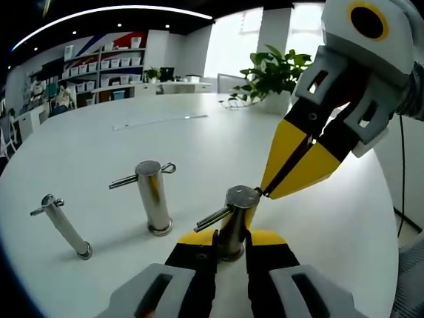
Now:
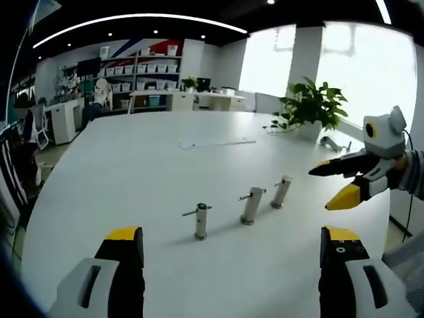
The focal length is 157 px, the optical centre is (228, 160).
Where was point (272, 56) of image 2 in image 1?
[238, 40]
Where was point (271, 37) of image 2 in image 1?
[237, 21]
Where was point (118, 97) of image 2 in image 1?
[82, 97]
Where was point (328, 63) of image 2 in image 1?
[296, 43]
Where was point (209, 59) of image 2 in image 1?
[173, 49]
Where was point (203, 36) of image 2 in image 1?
[167, 26]
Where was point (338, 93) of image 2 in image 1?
[308, 59]
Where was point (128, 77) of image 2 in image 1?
[92, 75]
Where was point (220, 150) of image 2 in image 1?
[158, 127]
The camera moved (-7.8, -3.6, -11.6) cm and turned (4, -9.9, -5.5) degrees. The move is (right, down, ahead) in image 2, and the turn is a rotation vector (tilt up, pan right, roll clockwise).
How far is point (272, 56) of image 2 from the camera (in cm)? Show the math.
Same point in image 1: (238, 40)
Lens distortion: too large to triangulate
Depth by eye ≈ 308.2 cm
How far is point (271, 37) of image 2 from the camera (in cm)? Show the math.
Same point in image 1: (237, 21)
Lens distortion: too large to triangulate
Depth by eye ≈ 296.4 cm
